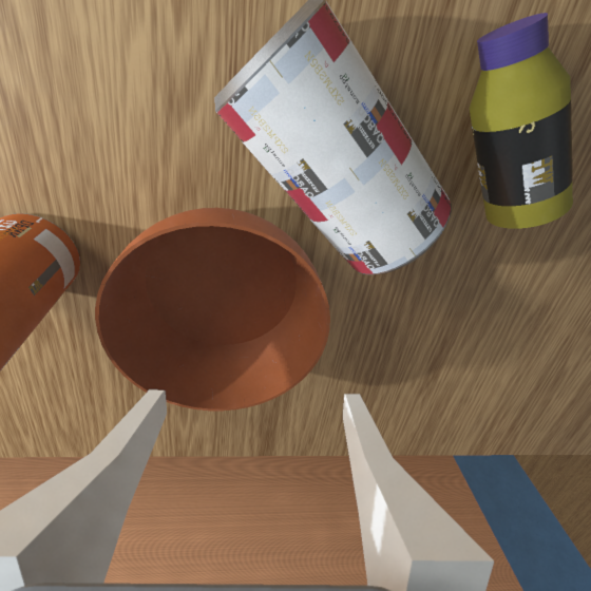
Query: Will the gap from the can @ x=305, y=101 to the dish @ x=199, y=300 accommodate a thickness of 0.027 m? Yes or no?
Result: No
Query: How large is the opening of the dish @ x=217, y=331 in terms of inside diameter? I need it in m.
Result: Around 0.127 m
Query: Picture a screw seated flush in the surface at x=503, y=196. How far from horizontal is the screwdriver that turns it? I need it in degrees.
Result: Around 32 degrees
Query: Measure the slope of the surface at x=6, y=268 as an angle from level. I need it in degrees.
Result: Around 90 degrees
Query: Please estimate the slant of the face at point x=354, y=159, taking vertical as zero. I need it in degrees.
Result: Around 86 degrees
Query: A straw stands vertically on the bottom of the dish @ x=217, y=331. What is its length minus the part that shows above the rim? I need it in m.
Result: Around 0.051 m
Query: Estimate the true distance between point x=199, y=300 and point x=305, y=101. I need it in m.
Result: Around 0.155 m
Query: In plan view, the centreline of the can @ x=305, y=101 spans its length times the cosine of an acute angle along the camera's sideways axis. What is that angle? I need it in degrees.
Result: Around 50 degrees
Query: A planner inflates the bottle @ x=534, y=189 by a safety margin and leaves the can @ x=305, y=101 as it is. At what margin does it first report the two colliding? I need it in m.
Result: Around 0.028 m
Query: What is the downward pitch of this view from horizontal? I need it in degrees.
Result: Around 58 degrees
